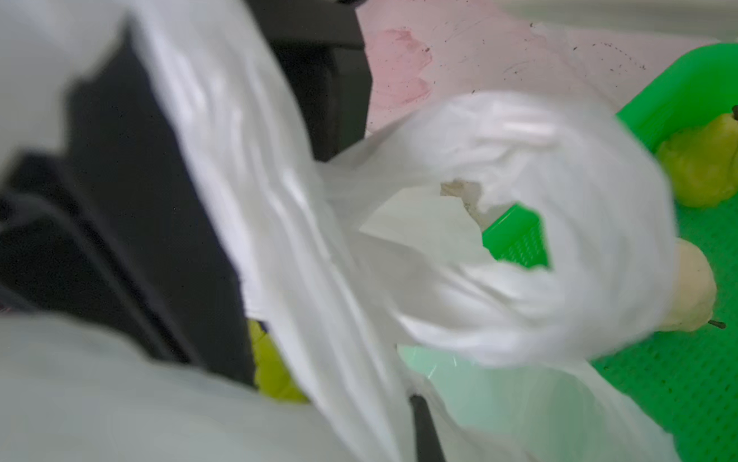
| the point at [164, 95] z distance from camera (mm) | 48 |
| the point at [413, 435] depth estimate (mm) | 80 |
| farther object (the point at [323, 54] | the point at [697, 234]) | point at [697, 234] |
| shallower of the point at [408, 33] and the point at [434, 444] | point at [434, 444] |
